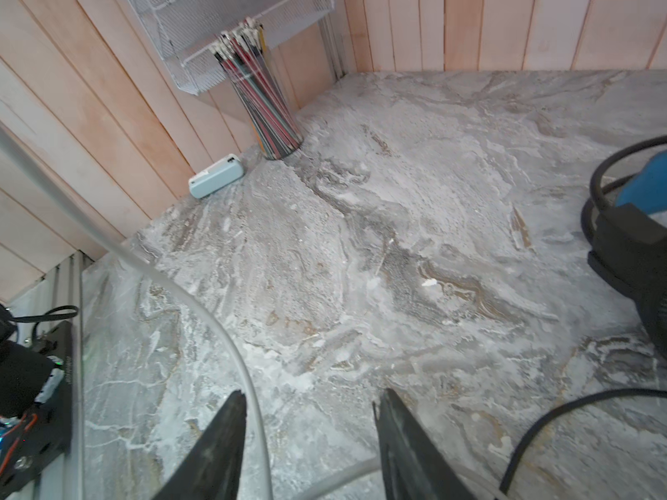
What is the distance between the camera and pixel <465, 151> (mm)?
361 millimeters
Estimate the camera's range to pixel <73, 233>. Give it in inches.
20.5 inches
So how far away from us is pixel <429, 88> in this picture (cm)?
49.5 centimeters
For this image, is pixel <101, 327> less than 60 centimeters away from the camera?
Yes
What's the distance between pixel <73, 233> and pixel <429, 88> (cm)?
72.4 centimeters
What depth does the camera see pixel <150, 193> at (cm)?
58.1 centimeters
